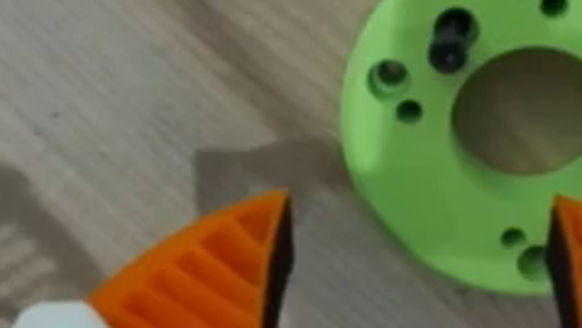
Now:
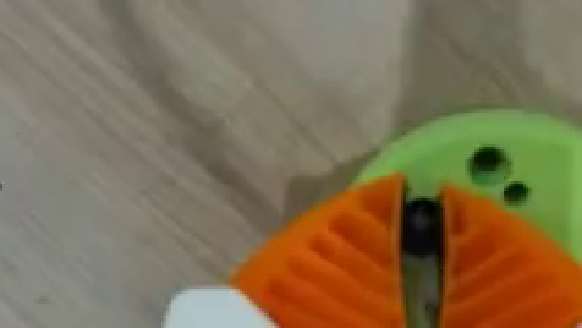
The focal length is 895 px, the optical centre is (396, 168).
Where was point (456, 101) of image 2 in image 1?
out of view
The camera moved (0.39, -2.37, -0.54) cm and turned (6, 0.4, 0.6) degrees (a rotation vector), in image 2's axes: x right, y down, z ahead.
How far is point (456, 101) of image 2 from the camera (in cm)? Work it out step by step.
In image 1: out of view, so can't triangulate
Estimated depth ≈ 21.8 cm
